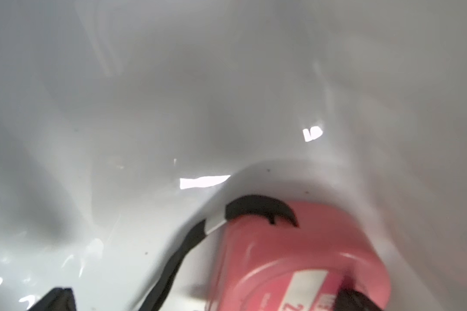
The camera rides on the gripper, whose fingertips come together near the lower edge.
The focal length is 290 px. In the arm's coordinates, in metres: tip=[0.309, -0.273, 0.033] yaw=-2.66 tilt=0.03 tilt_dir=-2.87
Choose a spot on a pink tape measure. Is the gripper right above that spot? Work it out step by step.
Pink tape measure: pixel (290, 287)
Spot straight below the gripper: (205, 271)
Error right in the image ≈ 0.026 m
Error up in the image ≈ 0.009 m (as if seen from straight overhead; perspective puts the point's pixel below the landing spot)
Image right, in the arm's axes = (cos(yaw), sin(yaw)) = (cos(-2.66), sin(-2.66)) = (-0.886, -0.463)
Image up, in the arm's axes = (-sin(yaw), cos(yaw)) = (0.463, -0.886)
Move = error right × image right + error up × image up = 0.026 × (-0.886, -0.463) + 0.009 × (0.463, -0.886) = (-0.019, -0.020) m
New position = tip + move = (0.309, -0.273) + (-0.019, -0.020) = (0.290, -0.293) m
Length of the move = √((-0.019)² + (-0.020)²) = 0.028 m
Lined up (within 0.02 m)? 0.028 ≥ 0.02, so no
